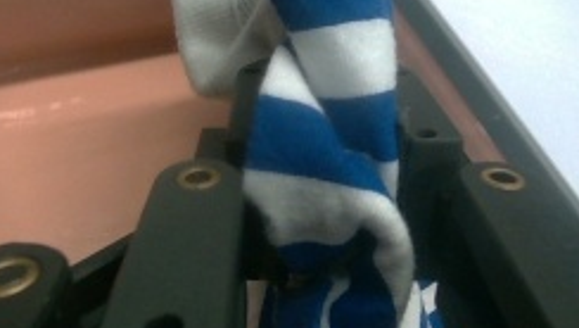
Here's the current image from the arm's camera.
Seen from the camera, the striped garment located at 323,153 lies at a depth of 8 centimetres.
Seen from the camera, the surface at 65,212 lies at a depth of 21 centimetres.
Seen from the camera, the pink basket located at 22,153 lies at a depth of 21 centimetres.
